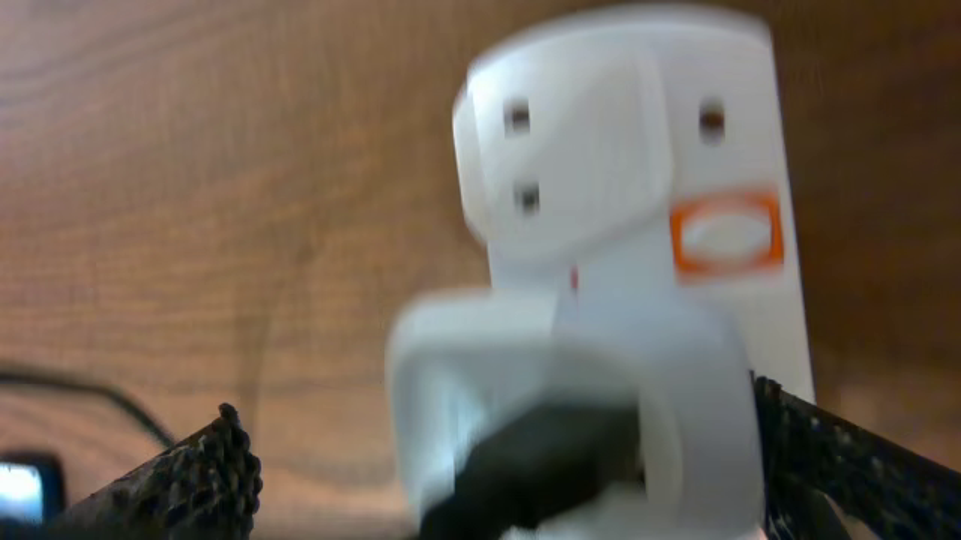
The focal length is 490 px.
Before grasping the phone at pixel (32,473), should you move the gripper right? no
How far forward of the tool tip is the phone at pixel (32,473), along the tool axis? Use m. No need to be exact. 0.12 metres.
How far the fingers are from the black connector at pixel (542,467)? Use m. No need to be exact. Something like 0.05 metres.
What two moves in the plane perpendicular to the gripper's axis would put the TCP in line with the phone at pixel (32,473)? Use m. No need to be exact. Shift 0.24 metres to the left and 0.14 metres down.
